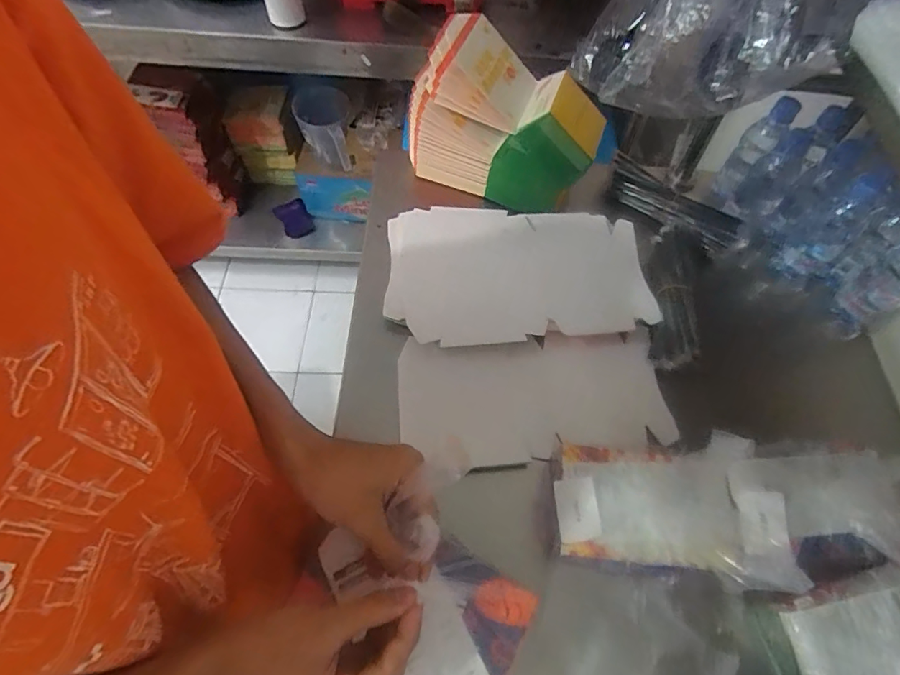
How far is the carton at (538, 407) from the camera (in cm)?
60.5
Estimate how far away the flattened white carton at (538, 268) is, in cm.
65.8
